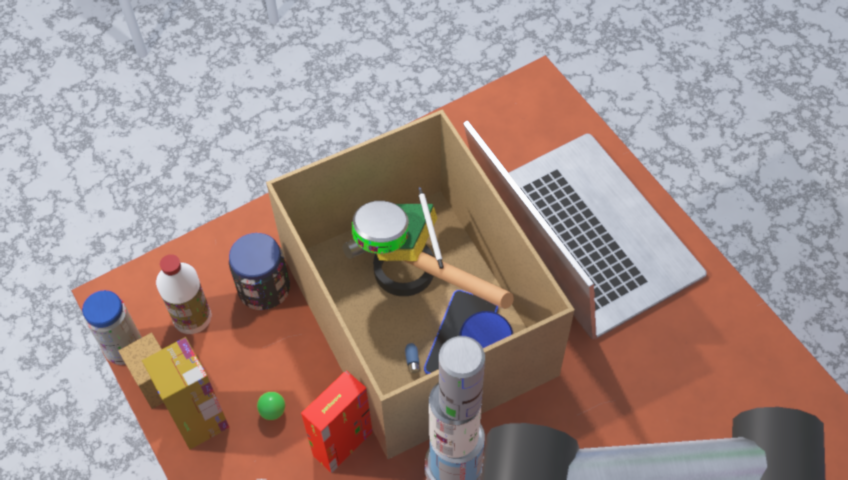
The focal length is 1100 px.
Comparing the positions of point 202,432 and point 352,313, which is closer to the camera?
point 202,432

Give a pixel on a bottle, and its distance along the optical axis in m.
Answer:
(183, 295), 1.664 m

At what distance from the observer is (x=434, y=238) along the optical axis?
166.6 cm

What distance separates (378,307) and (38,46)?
5.825 ft

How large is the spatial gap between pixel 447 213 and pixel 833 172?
4.581 ft

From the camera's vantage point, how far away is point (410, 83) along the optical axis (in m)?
3.00

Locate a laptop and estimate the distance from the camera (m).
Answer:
(592, 231), 1.843 m

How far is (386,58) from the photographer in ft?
10.00

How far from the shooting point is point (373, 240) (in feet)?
5.39

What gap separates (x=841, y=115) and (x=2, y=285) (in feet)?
7.23

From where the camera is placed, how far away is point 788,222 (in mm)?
2748

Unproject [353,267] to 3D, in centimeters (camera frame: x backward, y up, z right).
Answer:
(-182.4, -4.6, -11.7)

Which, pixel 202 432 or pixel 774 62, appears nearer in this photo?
pixel 202 432

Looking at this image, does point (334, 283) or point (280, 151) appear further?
point (280, 151)

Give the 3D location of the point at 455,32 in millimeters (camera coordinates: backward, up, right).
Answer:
(-3094, 586, 89)

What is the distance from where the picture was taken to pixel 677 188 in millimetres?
2807

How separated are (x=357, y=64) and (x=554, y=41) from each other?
0.56 metres

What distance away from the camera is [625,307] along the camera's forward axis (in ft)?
5.80

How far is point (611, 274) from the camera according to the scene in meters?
1.80
